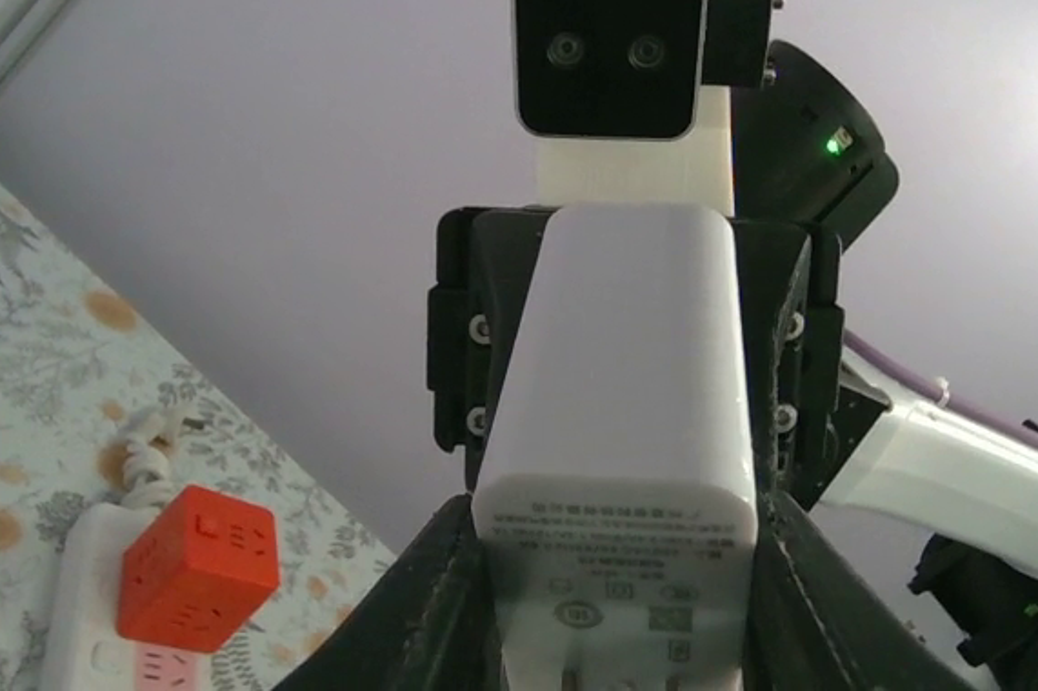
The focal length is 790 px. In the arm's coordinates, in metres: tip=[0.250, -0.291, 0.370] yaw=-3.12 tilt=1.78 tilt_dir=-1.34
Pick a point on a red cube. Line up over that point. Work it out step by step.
Red cube: at (199, 562)
Where the gripper would land: (616, 537)
Error right in the image ≈ -0.044 m
Error up in the image ≈ 0.292 m, ignoring height (the point only appears below the landing spot because of the viewpoint)
Image right, in the arm's axes = (cos(yaw), sin(yaw)) = (cos(-3.12), sin(-3.12)) = (-1.000, -0.022)
Image up, in the arm's axes = (-sin(yaw), cos(yaw)) = (0.022, -1.000)
Move = error right · image right + error up · image up = -0.044 · (-1.000, -0.022) + 0.292 · (0.022, -1.000) = (0.050, -0.291) m
New position = tip + move = (0.250, -0.291) + (0.050, -0.291) = (0.300, -0.582) m
Length of the move = √(0.050² + (-0.291)²) = 0.295 m
Lined up to begin with (within 0.02 m)? 0.295 ≥ 0.02, so no
